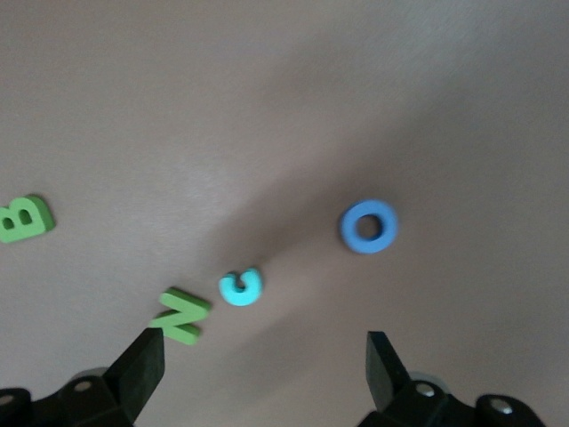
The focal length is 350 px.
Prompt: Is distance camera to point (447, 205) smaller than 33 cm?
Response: yep

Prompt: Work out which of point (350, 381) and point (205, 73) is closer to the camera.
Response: point (205, 73)

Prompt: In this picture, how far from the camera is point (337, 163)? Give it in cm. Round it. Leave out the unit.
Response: 21

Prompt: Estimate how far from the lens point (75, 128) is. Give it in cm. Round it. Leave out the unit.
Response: 21

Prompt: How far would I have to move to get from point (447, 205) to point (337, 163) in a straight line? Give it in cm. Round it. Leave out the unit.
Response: 7

